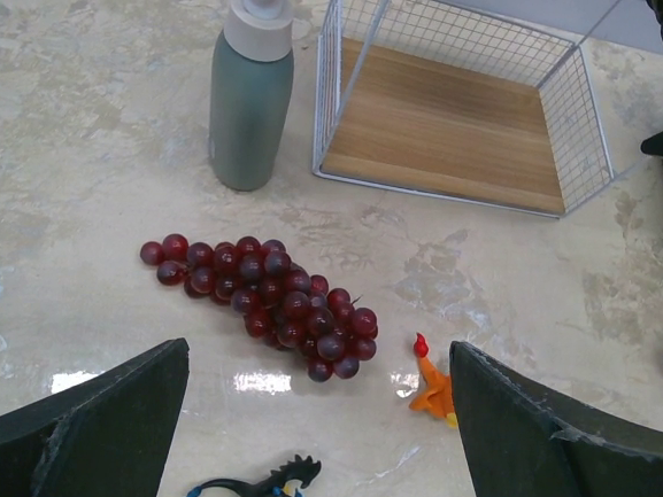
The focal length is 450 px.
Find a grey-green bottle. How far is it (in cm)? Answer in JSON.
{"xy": [254, 56], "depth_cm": 29.9}
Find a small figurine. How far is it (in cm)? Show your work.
Pixel: (434, 398)
Edge pixels: (420, 334), (433, 415)
Apparent size = sqrt((433 - 420)^2 + (415 - 334)^2) = 82 px
Real size ≈ 7.1 cm
Distance = focal length * real size / apparent size = 450 * 7.1 / 82 = 39.0 cm
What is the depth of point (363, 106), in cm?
48.1
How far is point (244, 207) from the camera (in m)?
0.417
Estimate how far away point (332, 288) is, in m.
0.412
